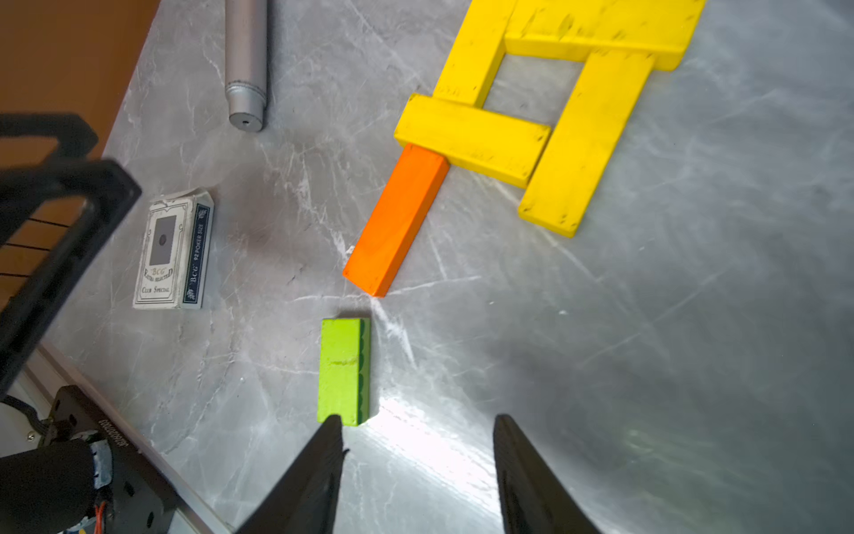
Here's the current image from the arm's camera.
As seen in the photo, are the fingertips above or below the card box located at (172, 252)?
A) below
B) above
A
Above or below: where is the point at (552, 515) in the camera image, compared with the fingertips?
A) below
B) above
A
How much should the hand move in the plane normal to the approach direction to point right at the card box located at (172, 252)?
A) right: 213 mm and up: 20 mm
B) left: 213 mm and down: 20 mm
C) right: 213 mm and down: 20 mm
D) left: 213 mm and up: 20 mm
B
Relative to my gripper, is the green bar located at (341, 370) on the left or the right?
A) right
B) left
B
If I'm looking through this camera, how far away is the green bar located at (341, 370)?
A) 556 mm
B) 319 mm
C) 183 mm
C
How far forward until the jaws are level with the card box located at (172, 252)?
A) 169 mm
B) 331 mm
A
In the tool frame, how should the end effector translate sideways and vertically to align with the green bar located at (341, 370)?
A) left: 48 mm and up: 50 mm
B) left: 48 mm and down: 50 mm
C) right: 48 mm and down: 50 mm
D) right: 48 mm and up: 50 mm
B
